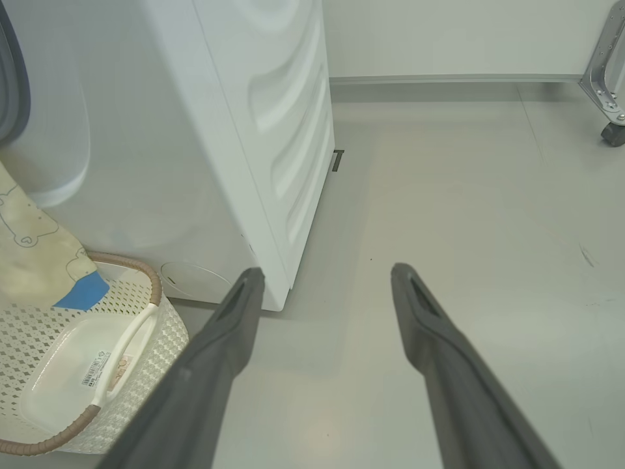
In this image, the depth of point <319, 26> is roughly 522 mm.
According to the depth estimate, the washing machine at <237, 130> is 304 mm from the camera.
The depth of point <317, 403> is 415 mm.
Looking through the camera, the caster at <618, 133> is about 620 mm away.
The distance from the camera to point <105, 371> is 318 mm.
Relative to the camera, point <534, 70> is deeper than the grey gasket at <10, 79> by 458 mm.
